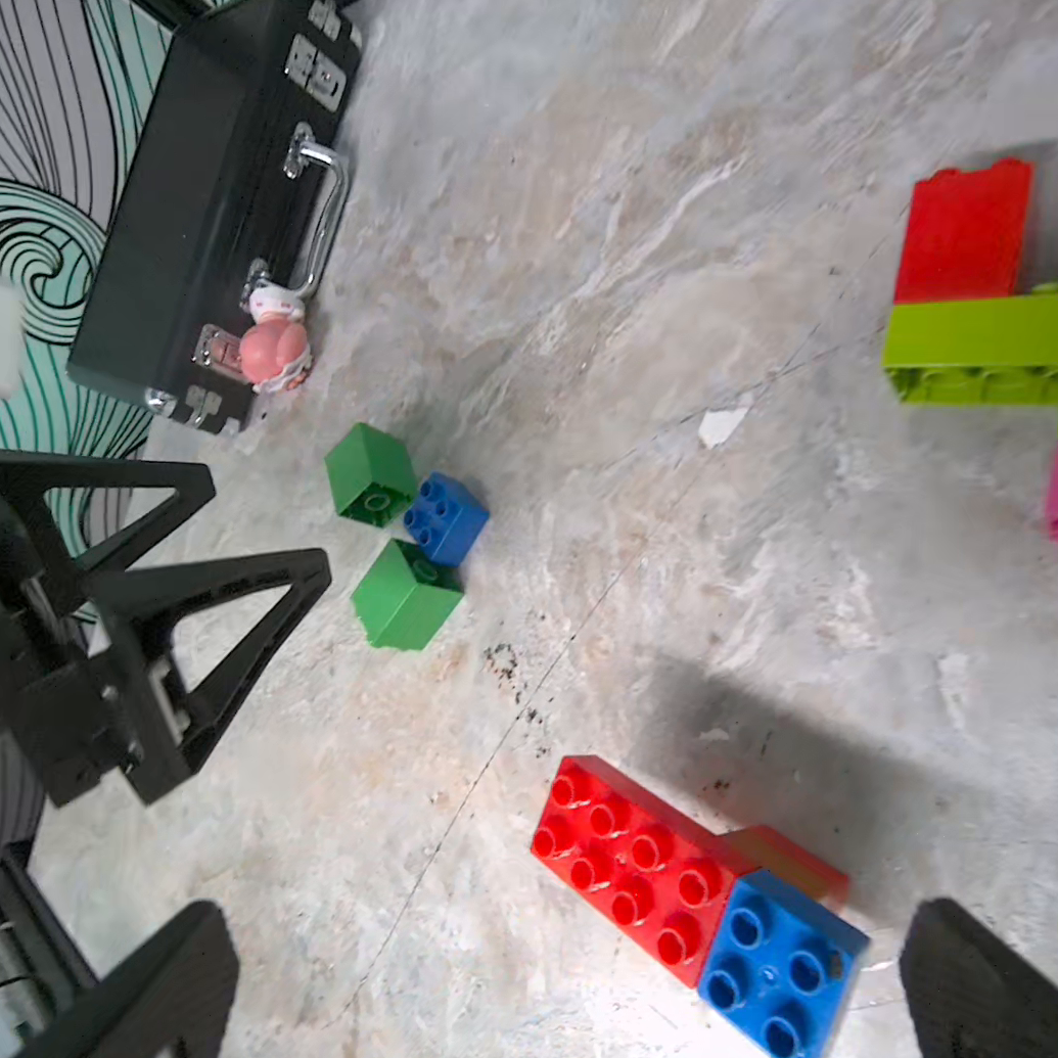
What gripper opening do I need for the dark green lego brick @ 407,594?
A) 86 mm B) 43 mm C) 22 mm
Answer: B)
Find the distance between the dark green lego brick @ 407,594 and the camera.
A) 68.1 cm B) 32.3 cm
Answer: B)
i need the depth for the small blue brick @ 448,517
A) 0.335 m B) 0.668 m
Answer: A)
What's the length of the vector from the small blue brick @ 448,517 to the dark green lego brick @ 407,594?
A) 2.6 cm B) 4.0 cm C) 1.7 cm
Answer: B)
